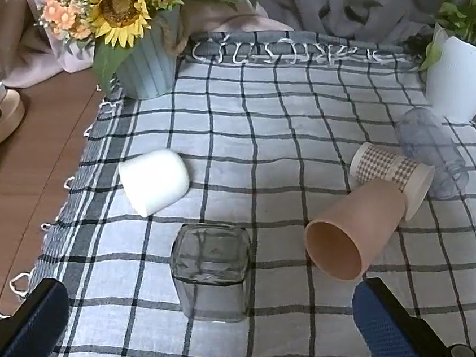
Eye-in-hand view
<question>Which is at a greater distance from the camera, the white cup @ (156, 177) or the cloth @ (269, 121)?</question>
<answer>the cloth</answer>
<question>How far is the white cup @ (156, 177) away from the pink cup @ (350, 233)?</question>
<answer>approximately 21.5 cm</answer>
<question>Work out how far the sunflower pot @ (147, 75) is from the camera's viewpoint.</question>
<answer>approximately 54.6 cm</answer>
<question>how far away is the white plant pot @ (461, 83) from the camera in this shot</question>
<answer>approximately 44.9 cm</answer>
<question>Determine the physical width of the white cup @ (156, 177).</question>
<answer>approximately 7.6 cm</answer>
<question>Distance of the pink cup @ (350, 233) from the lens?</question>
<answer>approximately 29.3 cm</answer>
